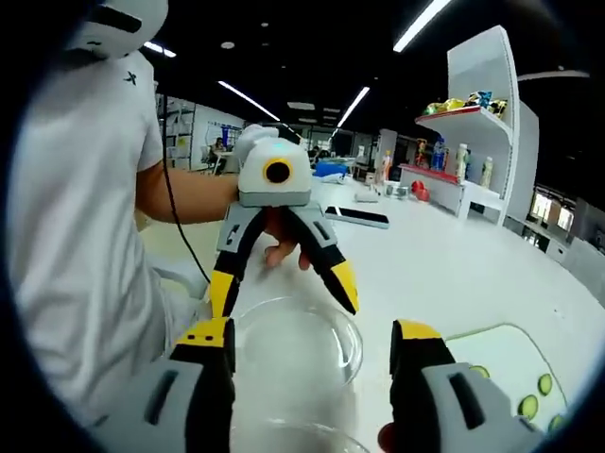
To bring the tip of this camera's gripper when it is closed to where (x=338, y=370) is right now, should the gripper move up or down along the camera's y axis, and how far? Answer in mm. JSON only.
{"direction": "down", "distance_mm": 57}

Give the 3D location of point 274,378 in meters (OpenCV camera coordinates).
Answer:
(-0.028, 0.112, 0.116)

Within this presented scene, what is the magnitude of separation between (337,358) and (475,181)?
1188 millimetres

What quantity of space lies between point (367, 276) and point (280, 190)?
0.164 metres

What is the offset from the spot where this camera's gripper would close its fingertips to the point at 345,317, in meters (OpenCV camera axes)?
(0.022, 0.035, 0.060)

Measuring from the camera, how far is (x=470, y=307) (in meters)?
0.193

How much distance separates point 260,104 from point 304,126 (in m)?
1.608

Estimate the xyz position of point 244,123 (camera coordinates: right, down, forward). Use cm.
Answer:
(-237.9, -367.8, 604.8)

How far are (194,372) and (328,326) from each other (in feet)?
0.472

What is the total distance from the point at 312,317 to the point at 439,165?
1097mm

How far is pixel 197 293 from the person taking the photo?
13.34 inches

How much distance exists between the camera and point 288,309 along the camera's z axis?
0.192m

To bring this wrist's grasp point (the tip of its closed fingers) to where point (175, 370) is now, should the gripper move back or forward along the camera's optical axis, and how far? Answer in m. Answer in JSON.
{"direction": "back", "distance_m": 0.082}

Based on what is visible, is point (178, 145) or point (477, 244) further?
point (178, 145)

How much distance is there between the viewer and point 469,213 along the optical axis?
2.827 feet

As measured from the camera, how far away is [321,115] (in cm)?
558.6

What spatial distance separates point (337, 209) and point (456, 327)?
0.397 meters

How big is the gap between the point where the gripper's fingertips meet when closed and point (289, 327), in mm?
64

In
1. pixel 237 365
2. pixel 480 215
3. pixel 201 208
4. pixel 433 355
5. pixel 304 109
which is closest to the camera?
pixel 433 355

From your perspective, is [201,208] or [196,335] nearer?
[196,335]

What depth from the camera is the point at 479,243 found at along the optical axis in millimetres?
436

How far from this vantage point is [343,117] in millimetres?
5443

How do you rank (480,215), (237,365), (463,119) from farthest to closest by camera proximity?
(480,215), (463,119), (237,365)

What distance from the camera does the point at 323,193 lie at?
740 millimetres

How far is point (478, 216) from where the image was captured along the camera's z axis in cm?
85.4

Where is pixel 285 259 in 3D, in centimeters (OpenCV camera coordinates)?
(-3.8, 4.4, 28.4)

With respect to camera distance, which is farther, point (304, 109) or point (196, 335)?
point (304, 109)
